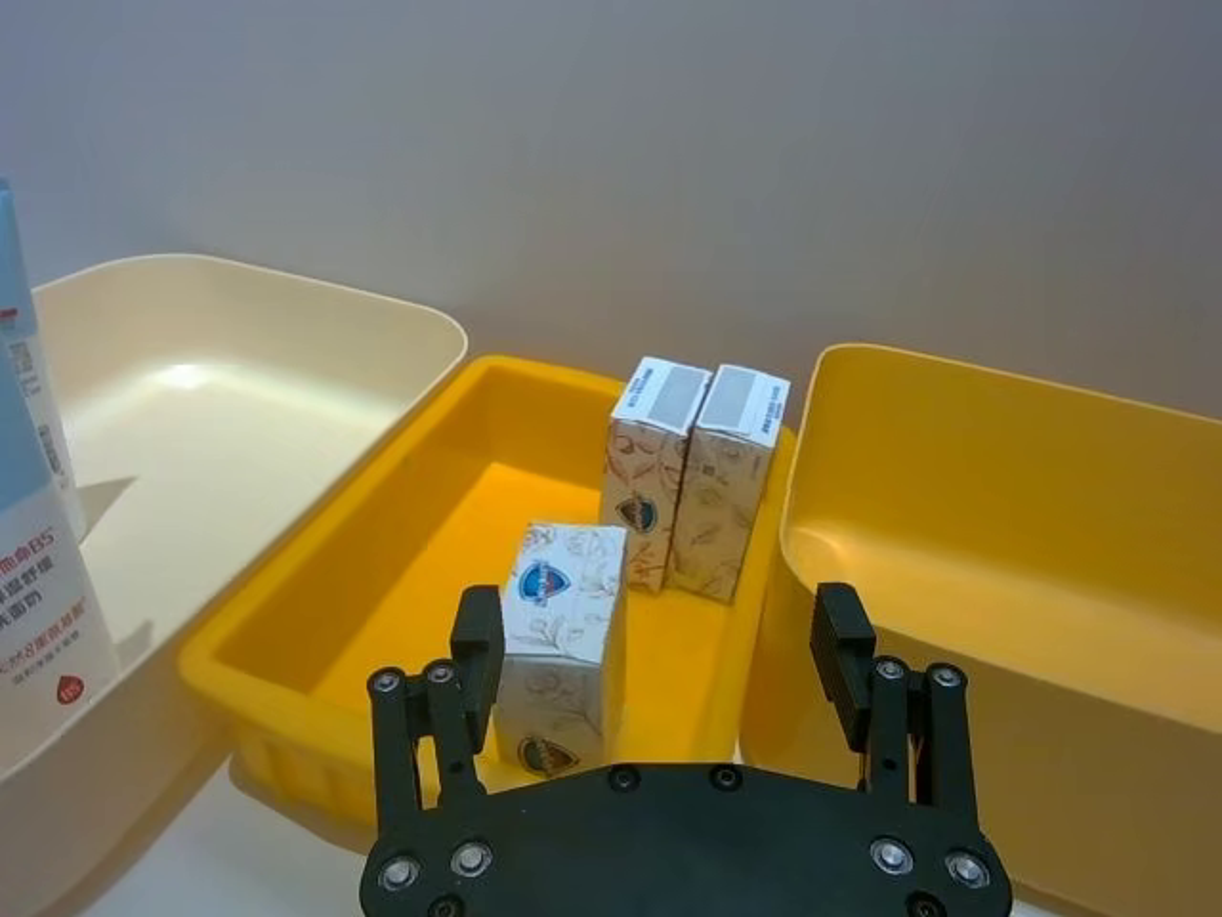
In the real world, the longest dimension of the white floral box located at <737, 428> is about 0.111m.
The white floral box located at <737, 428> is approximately 0.034m in width.
